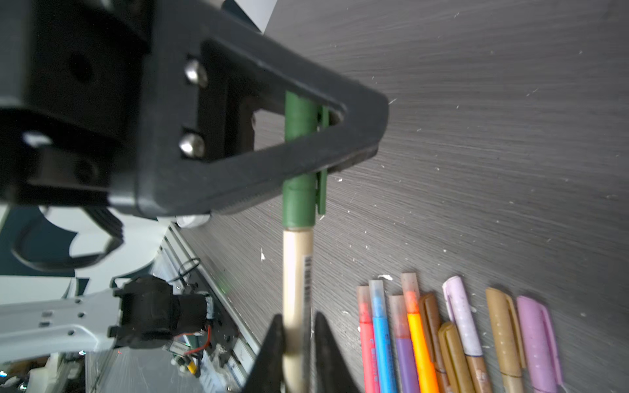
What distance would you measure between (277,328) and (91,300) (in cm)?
35.0

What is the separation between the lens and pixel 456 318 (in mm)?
195

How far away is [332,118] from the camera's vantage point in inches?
3.11

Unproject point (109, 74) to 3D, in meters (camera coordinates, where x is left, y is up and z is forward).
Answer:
(0.054, 0.033, 0.061)

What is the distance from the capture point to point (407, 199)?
0.256 m

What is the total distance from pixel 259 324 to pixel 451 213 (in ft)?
0.990

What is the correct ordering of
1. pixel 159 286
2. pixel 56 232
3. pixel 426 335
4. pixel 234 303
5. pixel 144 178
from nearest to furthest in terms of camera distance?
pixel 144 178, pixel 426 335, pixel 159 286, pixel 234 303, pixel 56 232

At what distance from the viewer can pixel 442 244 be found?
0.224 m

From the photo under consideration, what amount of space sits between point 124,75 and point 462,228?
26.7cm

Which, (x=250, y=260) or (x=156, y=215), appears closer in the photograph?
(x=156, y=215)

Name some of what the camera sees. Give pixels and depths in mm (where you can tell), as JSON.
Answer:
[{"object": "green cap", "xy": [299, 200]}, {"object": "cream barrel", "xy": [297, 272], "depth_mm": 82}]

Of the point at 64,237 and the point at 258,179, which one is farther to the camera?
the point at 64,237

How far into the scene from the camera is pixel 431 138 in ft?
0.842

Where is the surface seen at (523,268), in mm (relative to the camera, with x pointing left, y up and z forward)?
(-187, -56, 185)

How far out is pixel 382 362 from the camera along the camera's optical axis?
0.711 ft

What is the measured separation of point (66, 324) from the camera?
263 mm

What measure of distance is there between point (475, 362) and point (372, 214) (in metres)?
0.154

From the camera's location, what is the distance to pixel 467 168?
0.745 feet
